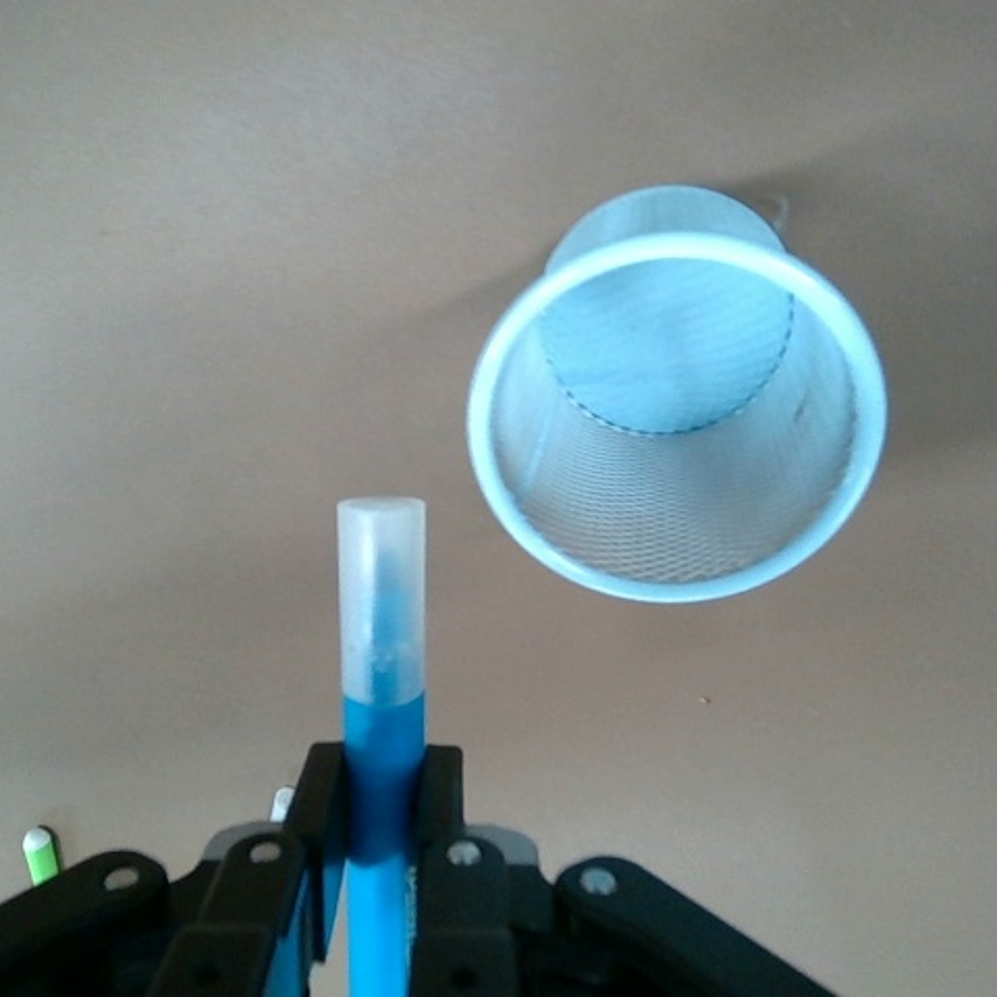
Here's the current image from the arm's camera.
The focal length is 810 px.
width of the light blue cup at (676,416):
89 millimeters.
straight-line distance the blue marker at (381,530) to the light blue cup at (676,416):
172 millimeters.
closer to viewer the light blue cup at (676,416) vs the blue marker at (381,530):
The blue marker.
